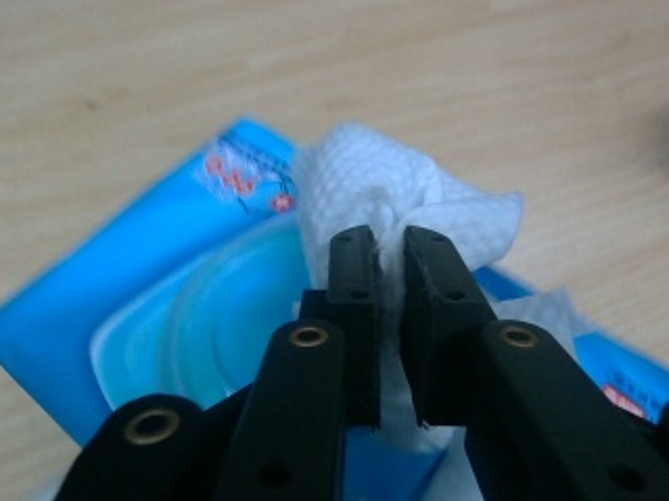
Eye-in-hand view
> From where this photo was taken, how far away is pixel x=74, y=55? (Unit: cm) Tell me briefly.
28.9 centimetres.
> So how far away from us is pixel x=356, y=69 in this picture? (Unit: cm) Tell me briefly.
Somewhere near 28.0 centimetres.
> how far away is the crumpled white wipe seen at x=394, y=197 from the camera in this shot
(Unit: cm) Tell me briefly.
The crumpled white wipe seen at x=394, y=197 sits about 11.9 centimetres away.
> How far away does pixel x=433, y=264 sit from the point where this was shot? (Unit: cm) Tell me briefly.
Pixel x=433, y=264 sits about 8.8 centimetres away.
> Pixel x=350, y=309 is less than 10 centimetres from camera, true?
yes
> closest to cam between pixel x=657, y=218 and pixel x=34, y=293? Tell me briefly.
Pixel x=34, y=293, by the look of it.
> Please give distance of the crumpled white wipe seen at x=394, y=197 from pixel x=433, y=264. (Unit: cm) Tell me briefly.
Somewhere around 3.6 centimetres.
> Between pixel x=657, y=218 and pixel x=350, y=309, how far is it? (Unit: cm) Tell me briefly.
My estimate is 21.6 centimetres.
